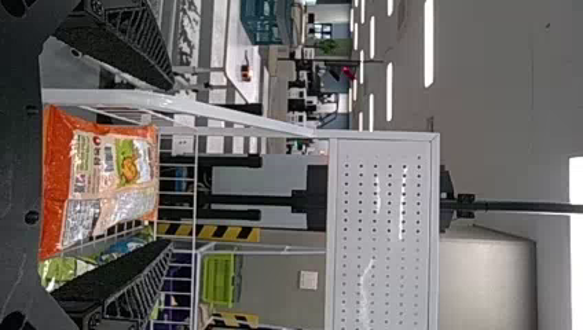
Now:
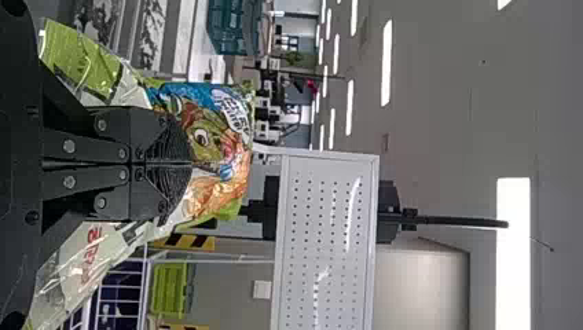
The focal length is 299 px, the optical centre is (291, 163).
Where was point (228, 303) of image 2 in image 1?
[276, 293]
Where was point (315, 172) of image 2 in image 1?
[367, 155]
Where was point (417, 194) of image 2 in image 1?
[469, 179]
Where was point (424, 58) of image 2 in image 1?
[472, 30]
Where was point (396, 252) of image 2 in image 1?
[451, 241]
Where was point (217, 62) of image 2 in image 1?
[253, 54]
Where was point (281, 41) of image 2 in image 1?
[314, 30]
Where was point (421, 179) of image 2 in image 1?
[474, 162]
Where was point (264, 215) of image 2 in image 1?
[308, 205]
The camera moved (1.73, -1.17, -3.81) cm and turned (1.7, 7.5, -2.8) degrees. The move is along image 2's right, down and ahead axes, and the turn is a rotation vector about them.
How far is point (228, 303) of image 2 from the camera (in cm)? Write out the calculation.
Same point in image 1: (276, 293)
Lens distortion: small
Without the rotation = (276, 293) rotated by (-1.7, -7.5, 2.8) degrees = (229, 304)
Shift in x = 229 - 228 = 1 px, too small to triangulate
Depth by eye: about 211.7 cm
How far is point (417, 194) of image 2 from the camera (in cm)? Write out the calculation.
Same point in image 1: (469, 179)
Lens distortion: small
Without the rotation = (469, 179) rotated by (-1.7, -7.5, 2.8) degrees = (419, 194)
Shift in x = 419 - 417 = 2 px, too small to triangulate
Depth by eye: about 310.3 cm
